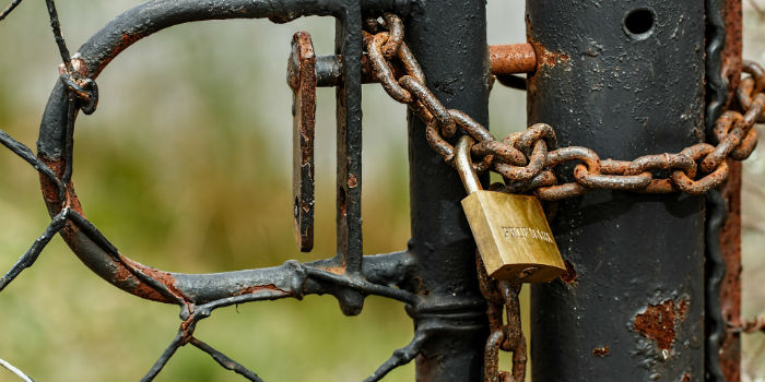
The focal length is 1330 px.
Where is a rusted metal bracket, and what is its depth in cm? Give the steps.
Position in the image: (303, 134)
Edges: (301, 32), (305, 250)
Size in the image = sqrt((305 - 301)^2 + (250 - 32)^2) = 218 px
Actual size: about 10.5 cm
Depth = focal length * actual size / size in the image = 1330 * 10.5 / 218 = 64.1 cm
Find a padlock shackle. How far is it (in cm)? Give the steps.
Position in the image: (466, 165)
Edges: (461, 136), (471, 192)
Size in the image = sqrt((471 - 461)^2 + (192 - 136)^2) = 57 px
Actual size: about 2.7 cm
Depth = focal length * actual size / size in the image = 1330 * 2.7 / 57 = 63.0 cm
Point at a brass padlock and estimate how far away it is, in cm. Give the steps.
Position in the image: (507, 228)
Edges: (456, 147), (546, 281)
Size in the image = sqrt((546 - 456)^2 + (281 - 147)^2) = 161 px
Actual size: about 7.7 cm
Depth = focal length * actual size / size in the image = 1330 * 7.7 / 161 = 63.6 cm
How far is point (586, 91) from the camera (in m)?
0.66
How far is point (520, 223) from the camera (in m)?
0.63
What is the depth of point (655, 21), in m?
0.65
